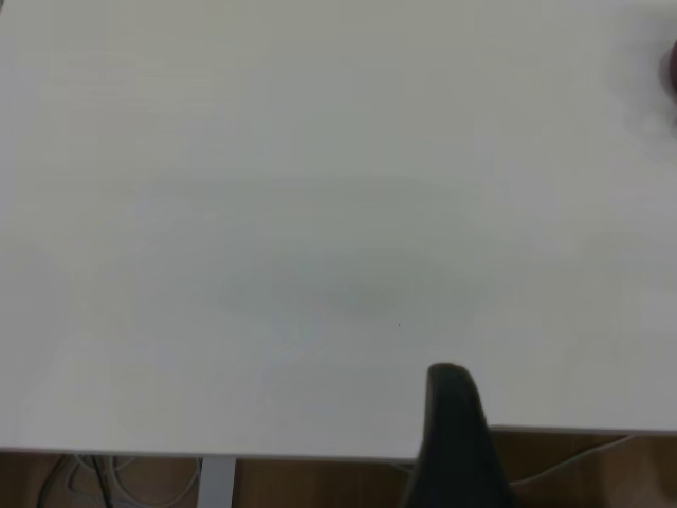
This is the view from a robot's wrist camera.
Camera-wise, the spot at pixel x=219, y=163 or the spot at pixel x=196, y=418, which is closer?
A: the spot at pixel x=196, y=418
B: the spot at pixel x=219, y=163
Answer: A
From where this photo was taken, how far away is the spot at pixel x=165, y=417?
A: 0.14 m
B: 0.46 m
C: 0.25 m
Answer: B
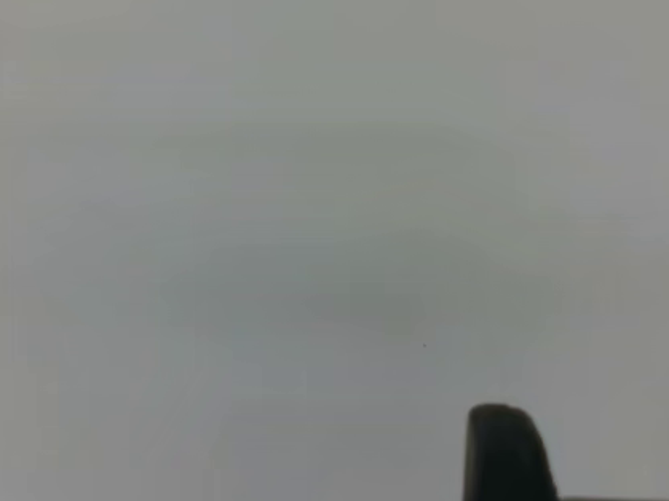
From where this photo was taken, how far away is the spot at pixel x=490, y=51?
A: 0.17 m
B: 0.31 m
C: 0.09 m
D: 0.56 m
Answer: D
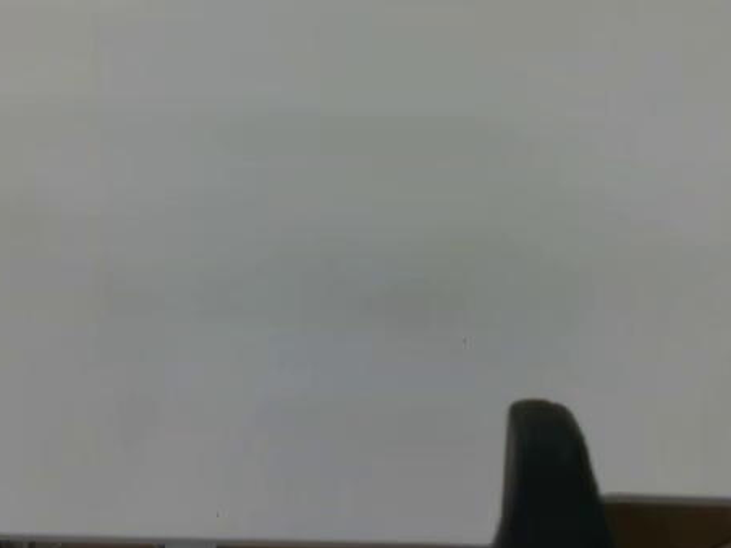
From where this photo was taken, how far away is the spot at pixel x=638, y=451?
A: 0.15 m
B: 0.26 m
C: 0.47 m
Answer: C
